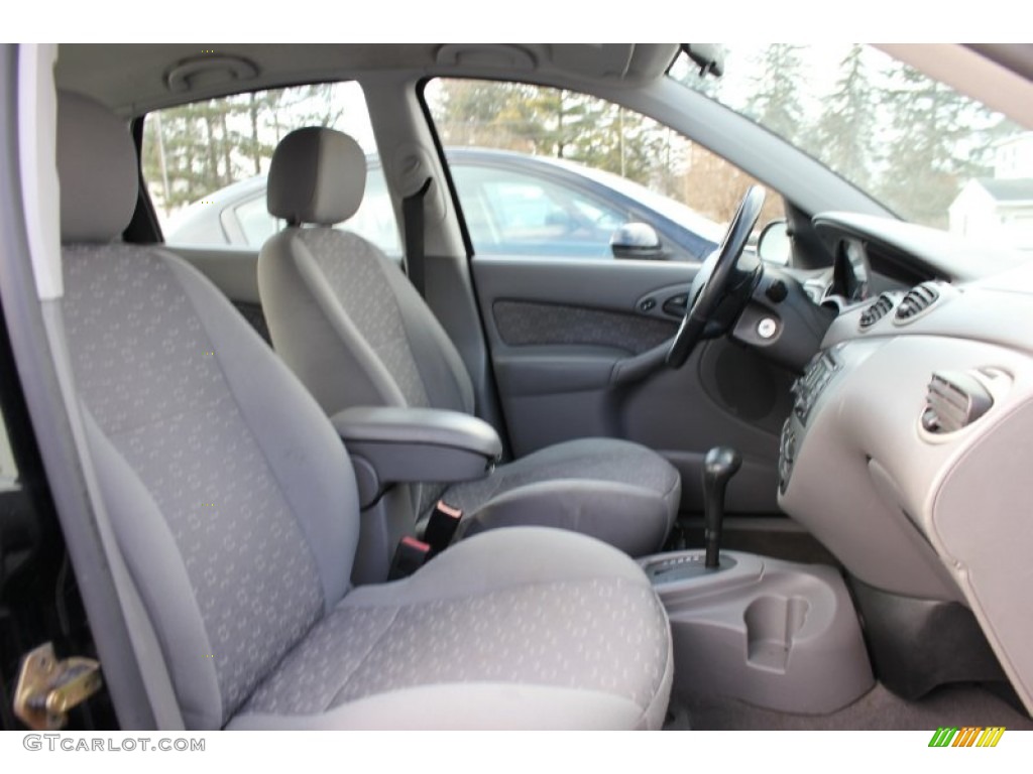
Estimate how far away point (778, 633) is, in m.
1.741
